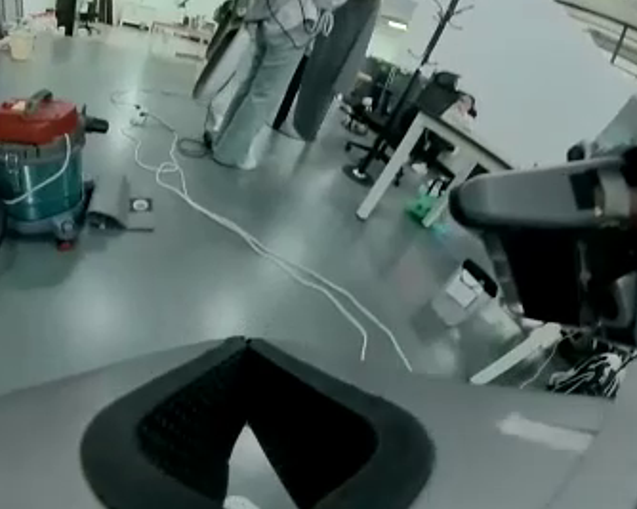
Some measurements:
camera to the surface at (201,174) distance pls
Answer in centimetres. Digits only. 142.2
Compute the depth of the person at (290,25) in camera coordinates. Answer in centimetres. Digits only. 105.0
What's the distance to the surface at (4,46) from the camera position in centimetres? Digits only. 134.1
